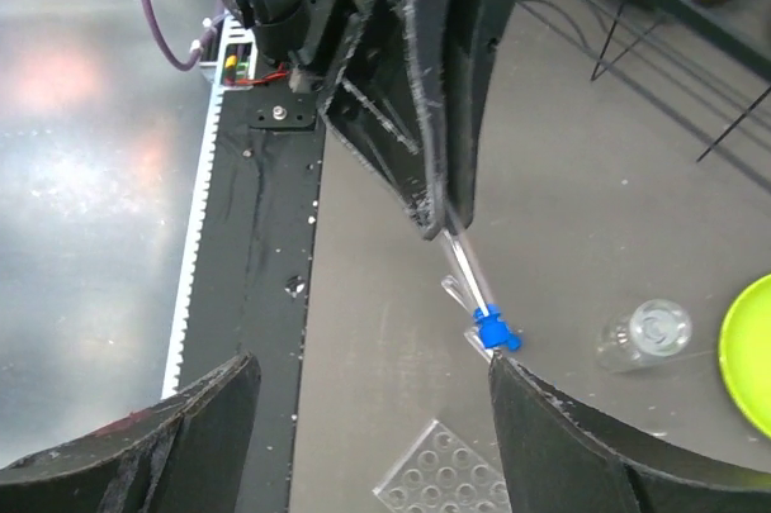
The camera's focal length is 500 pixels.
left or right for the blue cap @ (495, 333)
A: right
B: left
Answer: A: right
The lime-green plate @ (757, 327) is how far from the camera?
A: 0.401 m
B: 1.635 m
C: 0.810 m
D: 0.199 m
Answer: A: 0.401 m
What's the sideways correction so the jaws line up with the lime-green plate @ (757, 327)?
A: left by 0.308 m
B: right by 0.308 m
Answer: B: right by 0.308 m
